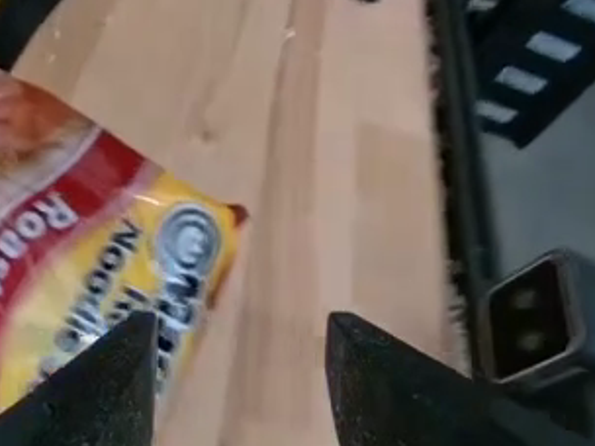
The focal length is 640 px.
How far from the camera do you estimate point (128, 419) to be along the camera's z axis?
0.08m

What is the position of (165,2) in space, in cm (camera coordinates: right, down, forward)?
(-7.4, -12.3, 34.7)

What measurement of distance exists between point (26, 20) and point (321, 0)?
11.03 inches

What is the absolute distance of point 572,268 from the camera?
254 mm

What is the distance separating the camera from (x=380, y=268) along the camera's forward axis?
0.30 metres

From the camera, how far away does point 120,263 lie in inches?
6.44

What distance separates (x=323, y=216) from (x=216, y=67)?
3.93 inches

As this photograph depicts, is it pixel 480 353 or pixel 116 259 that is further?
pixel 480 353

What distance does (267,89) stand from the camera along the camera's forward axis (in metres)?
0.34

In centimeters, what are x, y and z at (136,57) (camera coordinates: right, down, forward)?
(-8.1, -8.4, 31.1)

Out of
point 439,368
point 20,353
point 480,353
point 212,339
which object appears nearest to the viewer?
point 439,368

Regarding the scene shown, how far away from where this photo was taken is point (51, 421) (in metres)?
0.06

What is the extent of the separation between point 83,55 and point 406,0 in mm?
249

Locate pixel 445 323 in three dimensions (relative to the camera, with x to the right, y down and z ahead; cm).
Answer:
(6.3, 4.4, 29.5)

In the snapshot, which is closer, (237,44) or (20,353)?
(20,353)

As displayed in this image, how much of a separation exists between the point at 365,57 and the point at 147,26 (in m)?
0.14

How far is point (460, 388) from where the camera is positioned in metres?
0.08

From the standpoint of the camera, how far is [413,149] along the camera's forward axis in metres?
0.36

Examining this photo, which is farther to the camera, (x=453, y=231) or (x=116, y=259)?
(x=453, y=231)

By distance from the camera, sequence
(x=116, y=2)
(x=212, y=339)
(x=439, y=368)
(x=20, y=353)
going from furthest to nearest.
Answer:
(x=116, y=2), (x=212, y=339), (x=20, y=353), (x=439, y=368)

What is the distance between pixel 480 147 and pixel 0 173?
287 mm

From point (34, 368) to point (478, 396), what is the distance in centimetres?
10.9

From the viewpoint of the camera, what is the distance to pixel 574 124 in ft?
7.12
